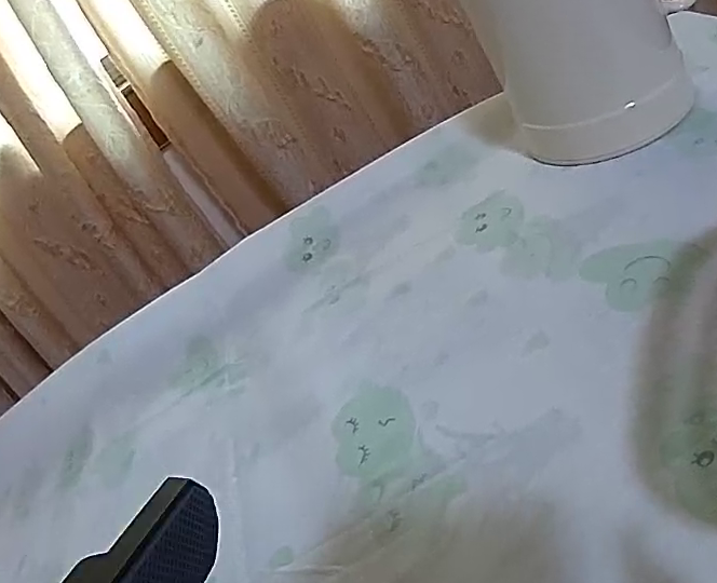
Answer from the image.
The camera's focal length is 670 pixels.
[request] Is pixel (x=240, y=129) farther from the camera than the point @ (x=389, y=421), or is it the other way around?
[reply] pixel (x=240, y=129)
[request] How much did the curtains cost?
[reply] Can't tell from the photo.
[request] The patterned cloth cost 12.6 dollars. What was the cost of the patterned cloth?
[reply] The patterned cloth cost 12.6 dollars.
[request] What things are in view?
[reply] Curtains, a patterned cloth, a white cylindrical object, a black gripper part
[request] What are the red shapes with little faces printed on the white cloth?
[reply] The shapes with little faces on the cloth are pale green, not red.
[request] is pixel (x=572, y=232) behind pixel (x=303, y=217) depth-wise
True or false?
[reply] false
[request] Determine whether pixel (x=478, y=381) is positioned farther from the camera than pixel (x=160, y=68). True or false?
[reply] false
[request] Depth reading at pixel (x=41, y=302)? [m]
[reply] 0.933 m
